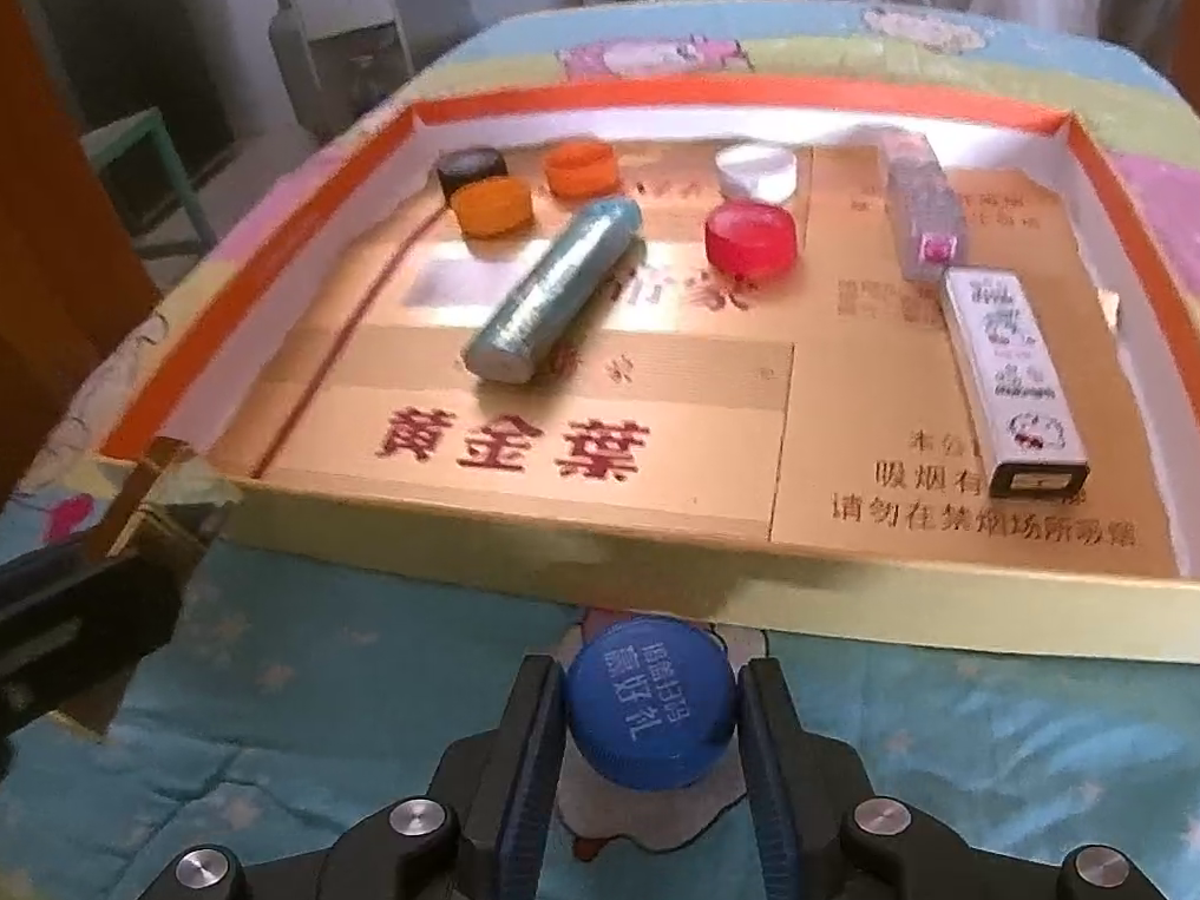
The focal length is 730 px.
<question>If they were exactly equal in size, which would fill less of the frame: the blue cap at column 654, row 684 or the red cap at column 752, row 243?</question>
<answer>The red cap</answer>
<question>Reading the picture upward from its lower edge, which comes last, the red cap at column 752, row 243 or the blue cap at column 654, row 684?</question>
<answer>The red cap</answer>
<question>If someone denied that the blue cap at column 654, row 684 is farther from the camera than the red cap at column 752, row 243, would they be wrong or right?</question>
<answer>Right</answer>
